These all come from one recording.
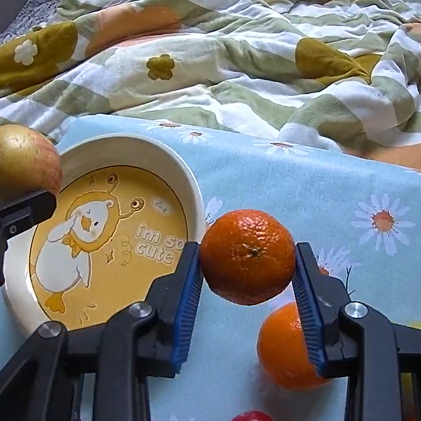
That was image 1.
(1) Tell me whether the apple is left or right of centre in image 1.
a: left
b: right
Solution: a: left
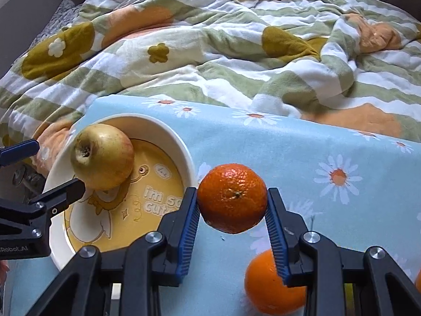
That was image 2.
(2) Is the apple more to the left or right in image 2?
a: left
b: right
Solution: a: left
